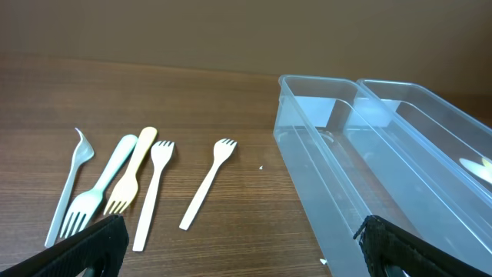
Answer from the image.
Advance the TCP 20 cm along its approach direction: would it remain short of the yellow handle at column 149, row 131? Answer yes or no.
yes

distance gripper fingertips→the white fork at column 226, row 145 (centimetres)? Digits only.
26.4

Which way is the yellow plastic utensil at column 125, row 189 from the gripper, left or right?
left

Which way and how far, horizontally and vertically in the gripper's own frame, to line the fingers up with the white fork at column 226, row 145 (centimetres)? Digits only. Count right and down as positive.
[-2.8, 9.2]

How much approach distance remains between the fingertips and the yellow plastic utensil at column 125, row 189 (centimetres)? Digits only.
15.5

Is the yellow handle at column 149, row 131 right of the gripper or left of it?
left

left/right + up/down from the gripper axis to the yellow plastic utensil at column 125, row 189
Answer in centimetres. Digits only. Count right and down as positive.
[-13.5, 10.2]

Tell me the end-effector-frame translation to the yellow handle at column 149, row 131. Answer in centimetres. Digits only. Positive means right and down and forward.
[-14.2, 8.0, 26.3]

